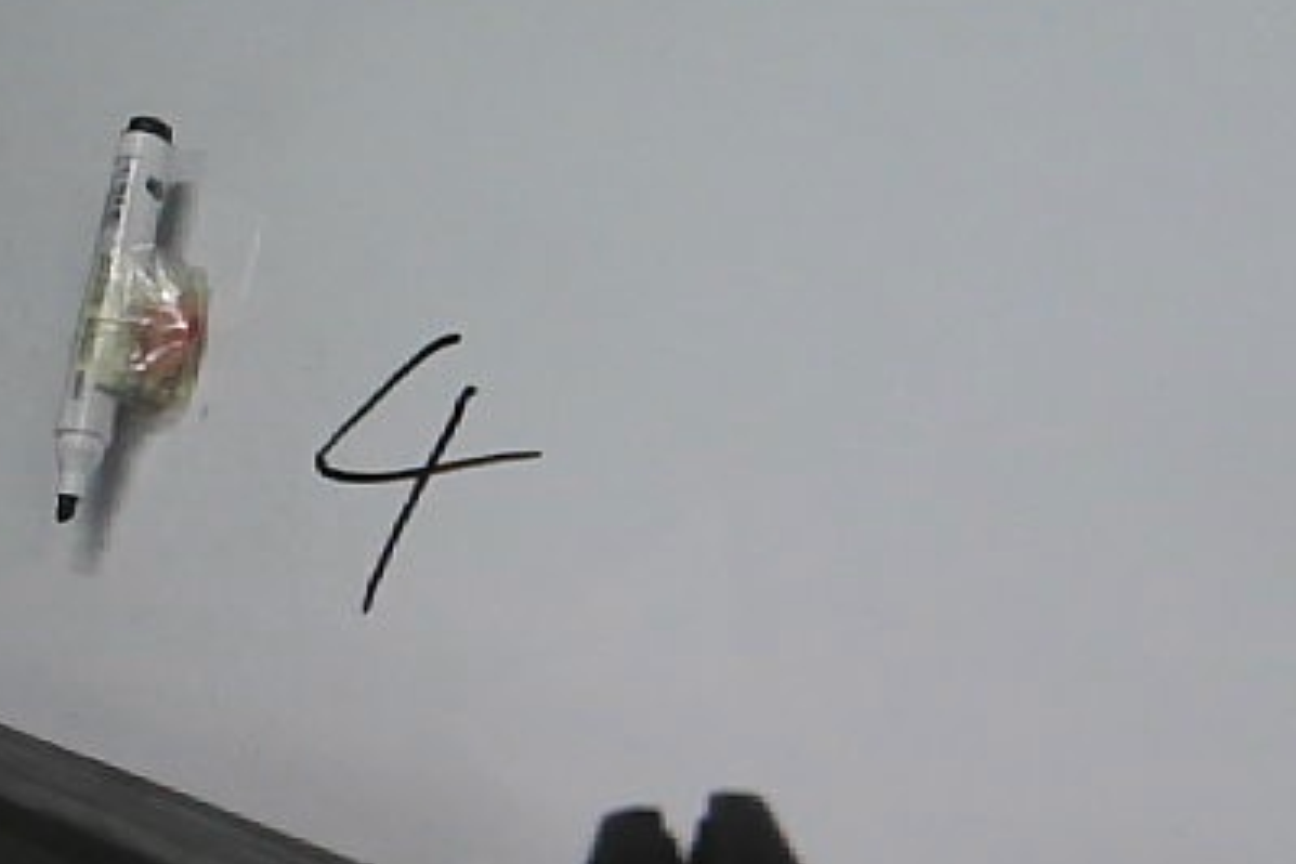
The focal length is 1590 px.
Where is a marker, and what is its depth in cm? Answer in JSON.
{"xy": [138, 186], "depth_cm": 49.0}
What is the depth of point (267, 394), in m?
0.463
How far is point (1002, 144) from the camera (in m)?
0.372
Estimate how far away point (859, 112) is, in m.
0.395
